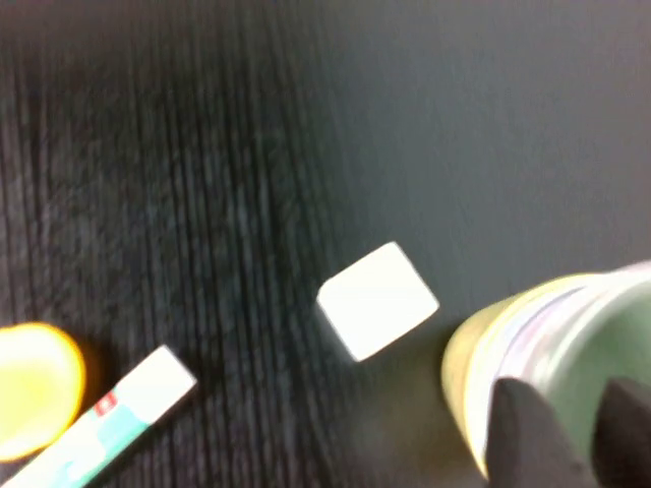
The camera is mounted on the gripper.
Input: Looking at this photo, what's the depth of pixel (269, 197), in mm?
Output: About 293mm
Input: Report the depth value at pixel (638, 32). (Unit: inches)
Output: About 13.3in
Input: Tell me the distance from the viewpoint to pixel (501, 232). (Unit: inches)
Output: About 11.9in
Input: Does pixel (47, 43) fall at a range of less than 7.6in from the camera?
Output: No
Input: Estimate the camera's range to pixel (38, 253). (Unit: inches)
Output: About 10.8in
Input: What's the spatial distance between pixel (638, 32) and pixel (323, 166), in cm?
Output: About 19.3cm
